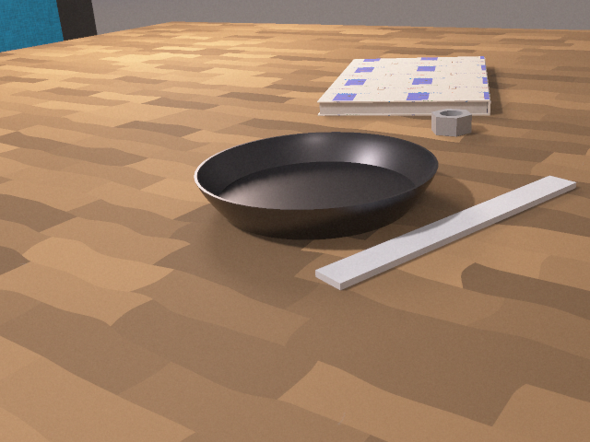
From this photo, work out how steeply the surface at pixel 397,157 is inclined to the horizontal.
roughly 57°
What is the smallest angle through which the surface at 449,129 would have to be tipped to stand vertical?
roughly 0°
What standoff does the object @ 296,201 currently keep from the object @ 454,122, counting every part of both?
roughly 8.2 cm
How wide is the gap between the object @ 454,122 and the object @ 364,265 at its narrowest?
roughly 10.4 cm
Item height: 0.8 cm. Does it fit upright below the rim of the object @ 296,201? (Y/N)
Y
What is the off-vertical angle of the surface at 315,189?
roughly 90°
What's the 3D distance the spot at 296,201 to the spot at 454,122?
roughly 16.7 cm
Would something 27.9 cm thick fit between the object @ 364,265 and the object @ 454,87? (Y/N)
N
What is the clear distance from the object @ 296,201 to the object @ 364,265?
roughly 1.3 cm
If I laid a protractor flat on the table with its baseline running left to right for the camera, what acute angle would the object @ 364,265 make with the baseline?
roughly 37°
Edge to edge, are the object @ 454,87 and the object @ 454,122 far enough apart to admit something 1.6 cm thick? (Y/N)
Y
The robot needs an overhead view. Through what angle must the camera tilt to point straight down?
roughly 67°
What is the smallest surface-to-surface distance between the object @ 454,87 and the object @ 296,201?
roughly 12.7 cm
